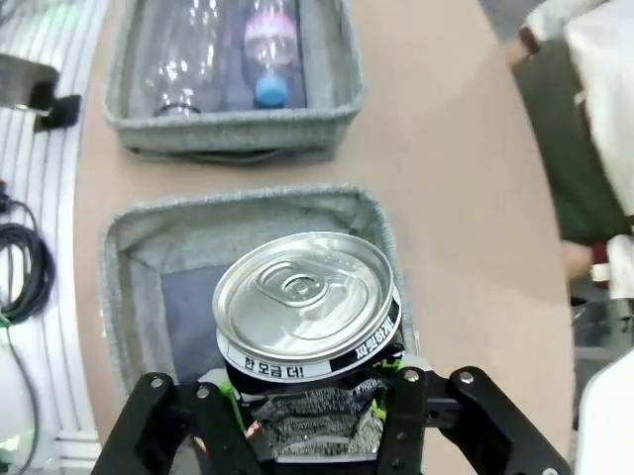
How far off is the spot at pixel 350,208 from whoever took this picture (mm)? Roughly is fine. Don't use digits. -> Two hundred ninety-seven millimetres.
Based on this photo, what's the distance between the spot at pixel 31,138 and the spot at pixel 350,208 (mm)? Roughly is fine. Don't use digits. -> Five hundred four millimetres.
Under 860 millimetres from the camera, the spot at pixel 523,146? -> Yes.
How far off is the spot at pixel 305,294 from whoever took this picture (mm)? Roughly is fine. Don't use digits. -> One hundred sixteen millimetres.
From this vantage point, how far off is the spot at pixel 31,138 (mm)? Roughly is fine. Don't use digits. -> Four hundred twelve millimetres.
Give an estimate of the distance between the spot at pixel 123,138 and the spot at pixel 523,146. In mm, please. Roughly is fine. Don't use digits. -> Four hundred ninety-one millimetres.
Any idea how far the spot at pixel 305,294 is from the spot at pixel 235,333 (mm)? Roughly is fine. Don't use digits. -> Twenty-six millimetres.
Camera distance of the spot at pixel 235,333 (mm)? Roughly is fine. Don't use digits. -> One hundred eleven millimetres.
